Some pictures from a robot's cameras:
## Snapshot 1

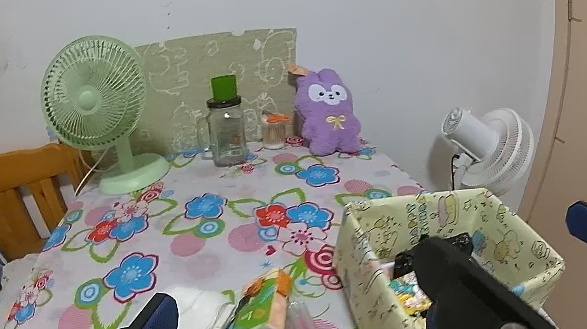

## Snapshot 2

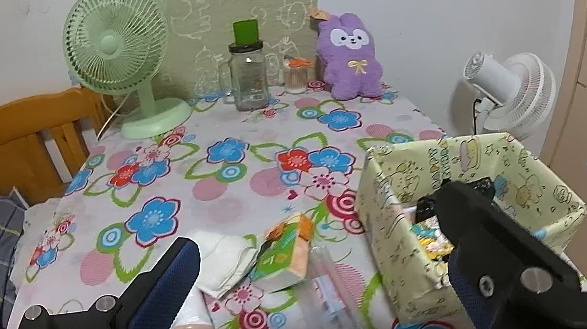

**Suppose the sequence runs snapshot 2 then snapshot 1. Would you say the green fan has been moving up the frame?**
no

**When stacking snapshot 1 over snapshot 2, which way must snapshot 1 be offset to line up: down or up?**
up

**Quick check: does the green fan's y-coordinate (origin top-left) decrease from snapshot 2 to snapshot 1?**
no

